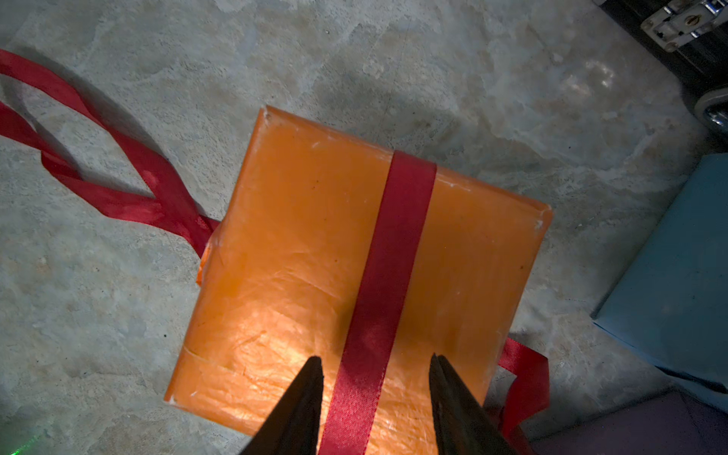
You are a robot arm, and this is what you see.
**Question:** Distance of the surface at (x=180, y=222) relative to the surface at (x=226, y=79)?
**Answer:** ~10.0 centimetres

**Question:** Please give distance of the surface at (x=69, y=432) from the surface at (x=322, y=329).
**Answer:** 24.4 centimetres

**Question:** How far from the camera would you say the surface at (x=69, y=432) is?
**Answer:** 19.1 centimetres.

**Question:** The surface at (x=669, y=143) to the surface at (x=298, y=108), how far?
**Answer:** Best guess: 27.0 centimetres.

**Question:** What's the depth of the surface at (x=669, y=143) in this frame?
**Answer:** 18.6 centimetres or so.

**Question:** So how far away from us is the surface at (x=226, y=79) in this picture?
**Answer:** 18.0 centimetres.

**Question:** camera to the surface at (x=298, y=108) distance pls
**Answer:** Its depth is about 18.2 centimetres.

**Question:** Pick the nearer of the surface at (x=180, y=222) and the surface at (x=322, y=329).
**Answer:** The closer one is the surface at (x=322, y=329).

